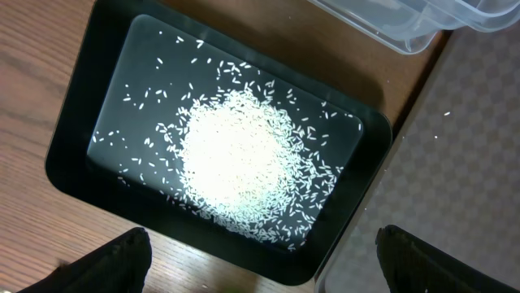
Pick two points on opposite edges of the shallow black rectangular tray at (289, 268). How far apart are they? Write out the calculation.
Physical size ≈ 27.8 cm
Edge pixels: (71, 80), (357, 203)
Size in the image = √((357 − 71)² + (203 − 80)²) = 311 px
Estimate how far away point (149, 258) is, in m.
0.097
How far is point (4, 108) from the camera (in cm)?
26.4
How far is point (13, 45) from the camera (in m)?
0.252
